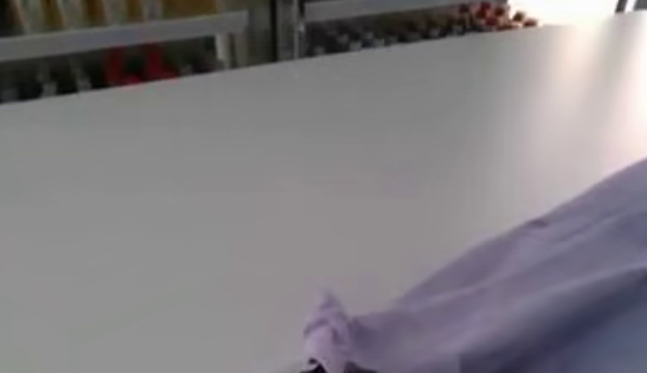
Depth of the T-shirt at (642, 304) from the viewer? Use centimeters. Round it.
I'd say 32 cm.

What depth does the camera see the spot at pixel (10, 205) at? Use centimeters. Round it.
The spot at pixel (10, 205) sits about 41 cm away.

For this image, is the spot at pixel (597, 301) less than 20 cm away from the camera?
No

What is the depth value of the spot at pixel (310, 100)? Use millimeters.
I'd estimate 595 mm.

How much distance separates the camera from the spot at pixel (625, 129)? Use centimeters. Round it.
56 cm or so.

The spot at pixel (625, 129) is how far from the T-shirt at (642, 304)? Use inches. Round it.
I'd say 12 in.

